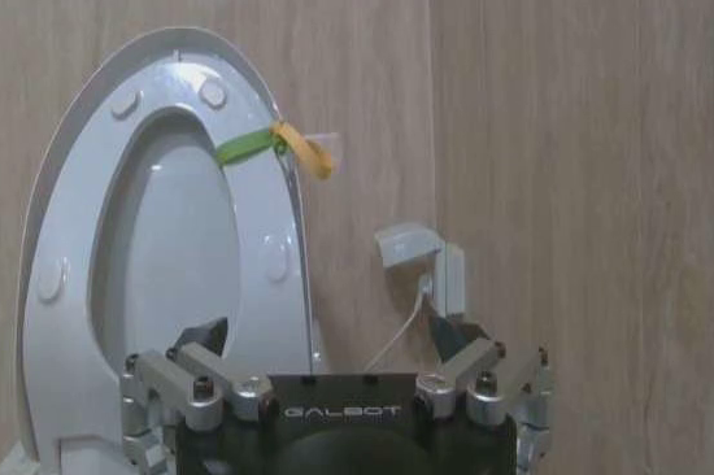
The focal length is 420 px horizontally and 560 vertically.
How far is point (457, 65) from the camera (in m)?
0.781
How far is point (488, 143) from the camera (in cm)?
67.2
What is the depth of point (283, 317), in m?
0.543
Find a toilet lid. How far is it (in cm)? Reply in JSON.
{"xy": [152, 226], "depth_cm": 62.5}
